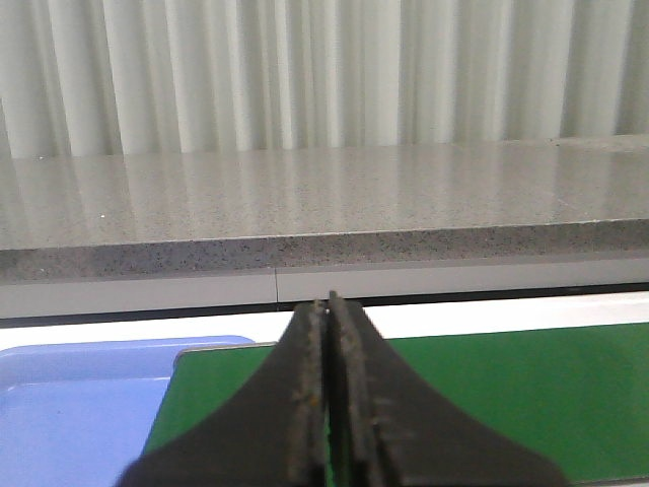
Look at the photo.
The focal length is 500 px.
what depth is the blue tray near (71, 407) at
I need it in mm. Approximately 434 mm.
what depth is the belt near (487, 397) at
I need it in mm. Approximately 324 mm.
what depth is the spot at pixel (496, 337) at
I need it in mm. Approximately 392 mm.
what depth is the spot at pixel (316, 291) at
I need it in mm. Approximately 600 mm.
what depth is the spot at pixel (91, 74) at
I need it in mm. Approximately 1095 mm.
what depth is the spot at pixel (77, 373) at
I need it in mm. Approximately 470 mm.
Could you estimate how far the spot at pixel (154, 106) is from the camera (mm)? Approximately 1125 mm.
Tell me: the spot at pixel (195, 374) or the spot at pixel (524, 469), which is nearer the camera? The spot at pixel (524, 469).
